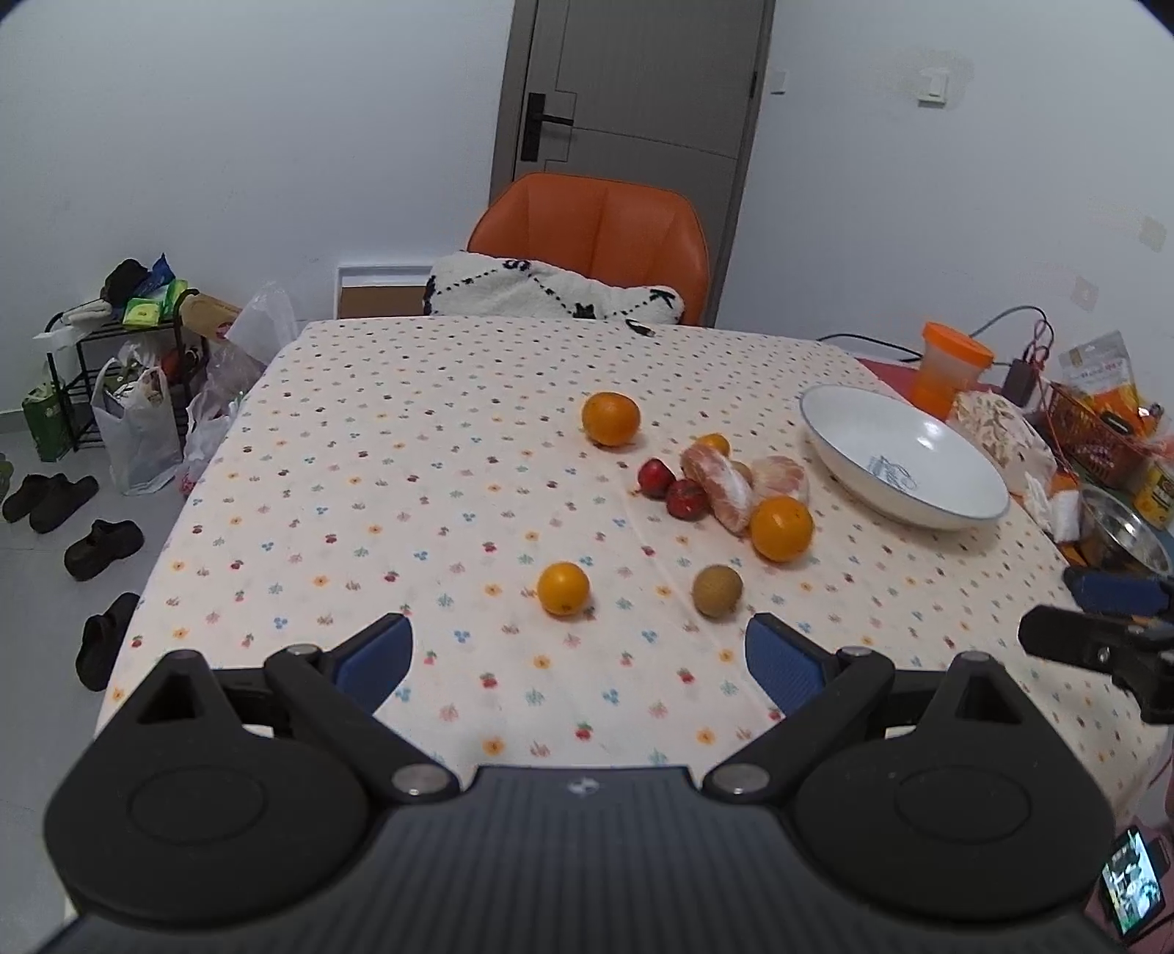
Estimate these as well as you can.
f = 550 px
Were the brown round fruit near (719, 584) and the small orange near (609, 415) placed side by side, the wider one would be the small orange.
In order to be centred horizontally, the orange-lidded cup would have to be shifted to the left.
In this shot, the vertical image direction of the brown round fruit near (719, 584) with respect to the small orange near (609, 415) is down.
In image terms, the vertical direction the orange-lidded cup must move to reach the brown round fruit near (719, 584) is down.
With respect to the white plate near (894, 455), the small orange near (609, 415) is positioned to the left in the frame.
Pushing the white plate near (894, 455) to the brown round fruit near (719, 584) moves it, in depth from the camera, closer
